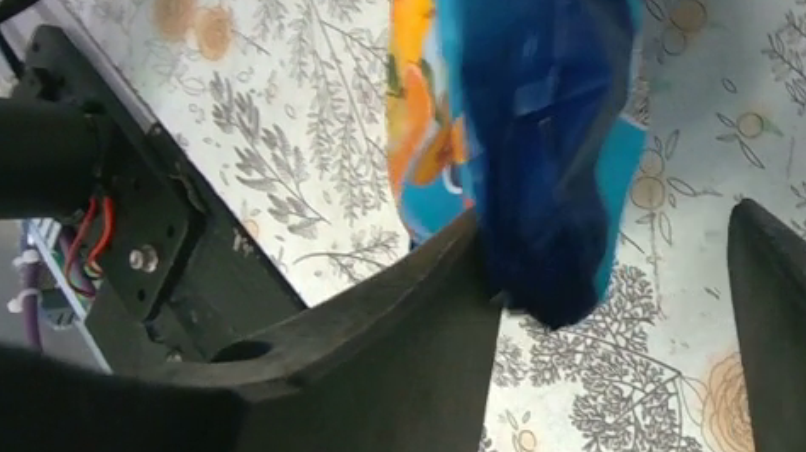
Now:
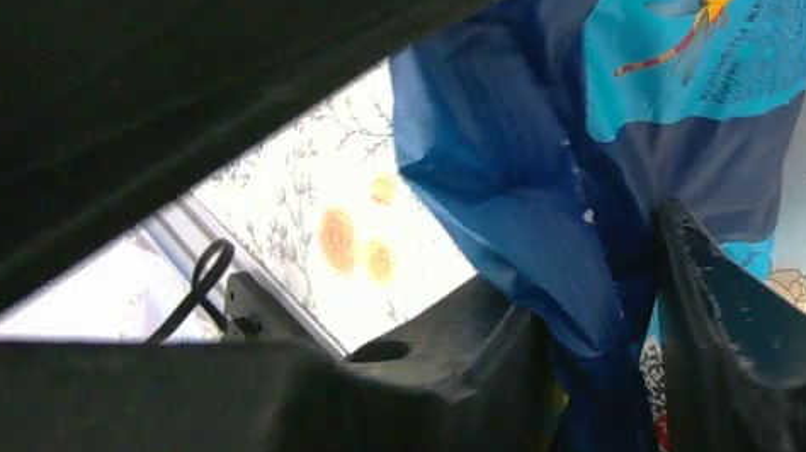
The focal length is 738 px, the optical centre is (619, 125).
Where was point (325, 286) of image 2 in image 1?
[148, 51]
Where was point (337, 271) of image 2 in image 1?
[165, 36]
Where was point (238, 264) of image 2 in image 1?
[51, 17]
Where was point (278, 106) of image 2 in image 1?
moved
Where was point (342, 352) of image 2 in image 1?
[150, 118]
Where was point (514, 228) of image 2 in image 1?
moved
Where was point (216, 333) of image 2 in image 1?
[7, 85]
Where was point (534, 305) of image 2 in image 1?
on the gripper
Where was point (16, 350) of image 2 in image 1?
on the gripper
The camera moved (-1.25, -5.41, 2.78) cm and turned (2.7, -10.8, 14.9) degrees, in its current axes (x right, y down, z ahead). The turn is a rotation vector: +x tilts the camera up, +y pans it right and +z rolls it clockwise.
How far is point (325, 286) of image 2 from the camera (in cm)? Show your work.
Same point in image 1: (148, 51)
Lens distortion: small
Corrected for the turn = (148, 51) rotated by (-2.7, 10.8, -14.9) degrees = (325, 186)
Parallax in y = 186 - 286 = -100 px
Pixels from centre = 186 - 125 = 61 px
Depth = (focal length * move down - pixels from centre * move ahead) / parallax = (738 * (-5.41) - 61 * 2.78) / (-100) = (-3992.58 - 169.58) / (-100) = -4162.16 / (-100) = 41.6 cm
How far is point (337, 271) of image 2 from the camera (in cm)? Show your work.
Same point in image 1: (165, 36)
Lens distortion: small
Corrected for the turn = (165, 36) rotated by (-2.7, 10.8, -14.9) degrees = (335, 169)
Parallax in y = 169 - 271 = -102 px
Pixels from centre = 169 - 125 = 44 px
Depth = (focal length * move down - pixels from centre * move ahead) / parallax = (738 * (-5.41) - 44 * 2.78) / (-102) = (-3992.58 - 122.32) / (-102) = -4114.9 / (-102) = 40.3 cm
